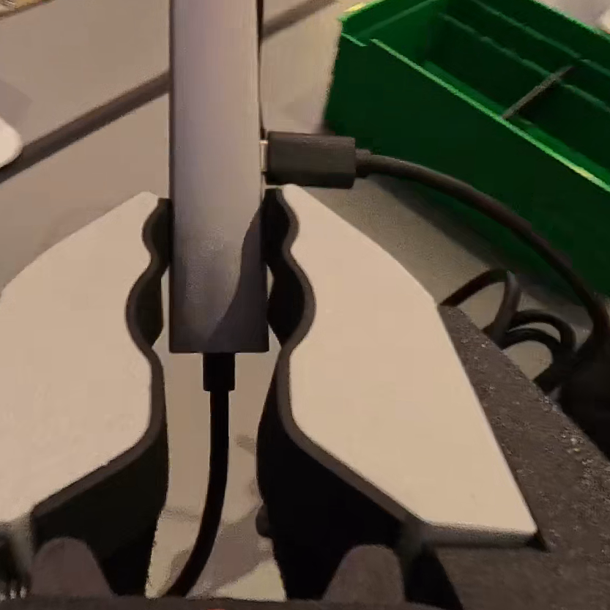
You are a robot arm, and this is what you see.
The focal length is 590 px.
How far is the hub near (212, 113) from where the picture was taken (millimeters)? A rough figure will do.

128mm.

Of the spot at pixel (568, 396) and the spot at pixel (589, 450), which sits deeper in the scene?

The spot at pixel (568, 396).

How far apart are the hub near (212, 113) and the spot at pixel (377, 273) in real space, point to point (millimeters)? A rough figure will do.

55mm.

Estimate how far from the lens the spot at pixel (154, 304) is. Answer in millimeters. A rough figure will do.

98mm.

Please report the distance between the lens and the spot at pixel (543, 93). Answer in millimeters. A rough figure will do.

584mm.

